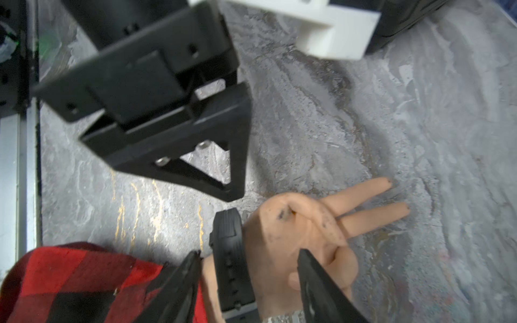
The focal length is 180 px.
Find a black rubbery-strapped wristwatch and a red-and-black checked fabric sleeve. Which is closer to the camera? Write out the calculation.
Black rubbery-strapped wristwatch: at (237, 303), depth ≈ 11.0 cm
Red-and-black checked fabric sleeve: at (70, 283), depth ≈ 13.3 cm
Depths: 11.0 < 13.3
Closer to the camera: black rubbery-strapped wristwatch
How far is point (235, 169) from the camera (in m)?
0.110
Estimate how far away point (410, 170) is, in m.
0.219
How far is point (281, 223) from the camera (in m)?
0.140
